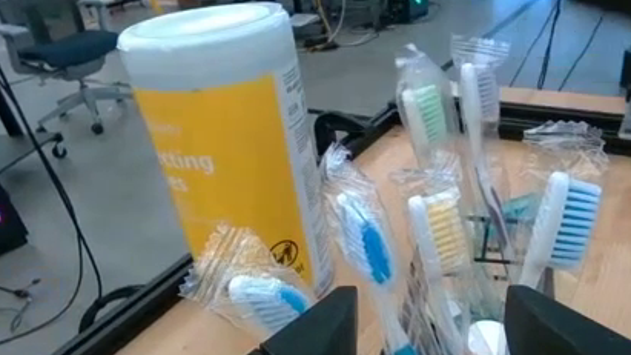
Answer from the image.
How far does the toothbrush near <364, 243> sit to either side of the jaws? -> Left: 0.016 m.
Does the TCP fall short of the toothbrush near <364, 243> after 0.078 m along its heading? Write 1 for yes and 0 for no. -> 0
